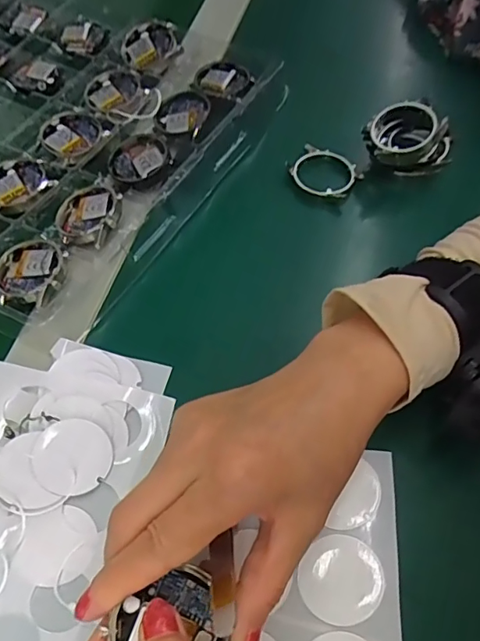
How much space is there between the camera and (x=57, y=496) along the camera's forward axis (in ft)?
0.863

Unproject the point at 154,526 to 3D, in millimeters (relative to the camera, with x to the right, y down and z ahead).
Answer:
(-31, 75, 177)

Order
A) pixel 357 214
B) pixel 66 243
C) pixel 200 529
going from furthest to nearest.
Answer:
pixel 357 214, pixel 66 243, pixel 200 529

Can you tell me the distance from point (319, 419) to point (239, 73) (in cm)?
34.7

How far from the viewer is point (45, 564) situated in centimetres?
24.6

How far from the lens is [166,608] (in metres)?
0.175

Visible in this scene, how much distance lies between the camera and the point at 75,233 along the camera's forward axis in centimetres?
36.2

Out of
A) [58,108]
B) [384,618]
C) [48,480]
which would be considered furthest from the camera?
[58,108]

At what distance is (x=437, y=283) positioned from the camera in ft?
0.814

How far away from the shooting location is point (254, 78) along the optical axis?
1.471 ft

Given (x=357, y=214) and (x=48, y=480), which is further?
(x=357, y=214)

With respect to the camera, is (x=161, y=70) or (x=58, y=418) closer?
(x=58, y=418)

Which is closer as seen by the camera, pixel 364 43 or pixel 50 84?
pixel 50 84

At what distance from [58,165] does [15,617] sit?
0.998ft

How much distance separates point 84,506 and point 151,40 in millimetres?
388

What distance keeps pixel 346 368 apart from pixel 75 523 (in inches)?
6.39

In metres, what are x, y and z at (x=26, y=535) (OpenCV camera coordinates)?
(-0.108, 0.110, 0.252)

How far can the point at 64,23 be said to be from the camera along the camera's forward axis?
52.4cm

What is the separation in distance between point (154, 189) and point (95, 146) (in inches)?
2.77

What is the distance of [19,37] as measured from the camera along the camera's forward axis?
50.3 cm

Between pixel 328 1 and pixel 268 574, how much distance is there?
64.3 cm

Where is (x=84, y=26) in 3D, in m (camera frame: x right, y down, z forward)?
(-0.134, -0.251, 0.504)

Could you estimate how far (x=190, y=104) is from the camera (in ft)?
1.405
